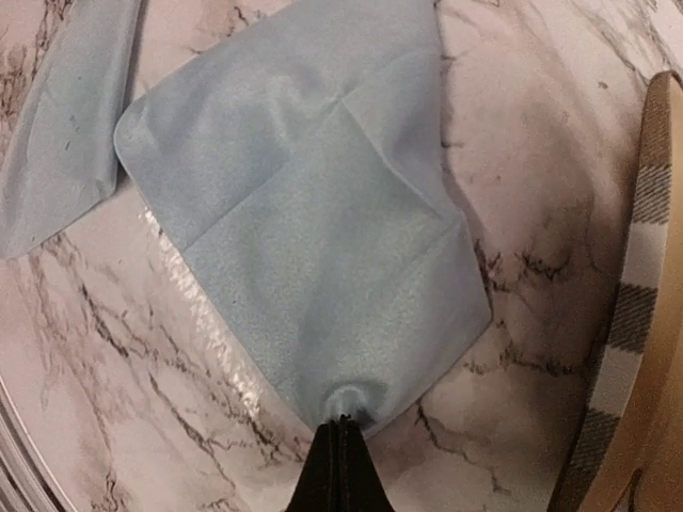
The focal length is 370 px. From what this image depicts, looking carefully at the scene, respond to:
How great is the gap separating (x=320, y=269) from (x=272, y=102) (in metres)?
0.05

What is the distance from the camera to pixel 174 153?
0.11 m

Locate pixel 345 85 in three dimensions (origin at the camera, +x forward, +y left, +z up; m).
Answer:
(0.104, -0.004, 0.051)

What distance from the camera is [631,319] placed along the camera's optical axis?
0.229ft

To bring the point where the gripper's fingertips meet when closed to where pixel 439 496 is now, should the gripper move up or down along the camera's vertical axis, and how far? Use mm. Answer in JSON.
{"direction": "down", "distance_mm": 30}

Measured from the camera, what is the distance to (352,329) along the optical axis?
0.338 feet

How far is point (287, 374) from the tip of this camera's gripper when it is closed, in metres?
0.02

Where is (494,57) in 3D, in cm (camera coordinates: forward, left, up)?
(10.8, -5.6, 6.8)

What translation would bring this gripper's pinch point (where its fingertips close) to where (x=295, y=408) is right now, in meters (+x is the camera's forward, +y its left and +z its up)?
(0.011, 0.013, 0.005)

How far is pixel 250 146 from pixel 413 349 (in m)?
0.08

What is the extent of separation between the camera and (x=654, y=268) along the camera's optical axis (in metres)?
0.07

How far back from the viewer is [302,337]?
0.10 m

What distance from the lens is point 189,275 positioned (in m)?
0.11

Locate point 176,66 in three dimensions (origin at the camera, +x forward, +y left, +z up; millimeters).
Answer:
(111, 55, 66)

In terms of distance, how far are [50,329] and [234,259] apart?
0.271 feet

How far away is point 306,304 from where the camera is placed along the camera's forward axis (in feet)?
0.34

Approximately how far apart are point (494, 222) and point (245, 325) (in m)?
0.08

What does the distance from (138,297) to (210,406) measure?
0.04m

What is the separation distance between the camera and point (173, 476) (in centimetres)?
10.6

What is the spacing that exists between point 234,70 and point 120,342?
0.10 metres

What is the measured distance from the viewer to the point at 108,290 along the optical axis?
0.11m

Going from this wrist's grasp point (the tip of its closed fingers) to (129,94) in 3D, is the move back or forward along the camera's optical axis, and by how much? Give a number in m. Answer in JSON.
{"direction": "forward", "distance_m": 0.018}
